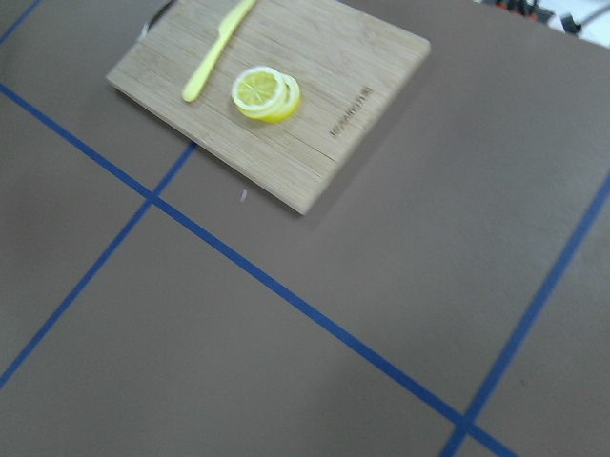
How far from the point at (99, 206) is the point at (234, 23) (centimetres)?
~27.8 cm
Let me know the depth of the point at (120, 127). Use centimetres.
~55.3 cm
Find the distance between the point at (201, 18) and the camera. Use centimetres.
~56.8 cm
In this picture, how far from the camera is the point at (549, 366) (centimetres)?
~36.8 cm
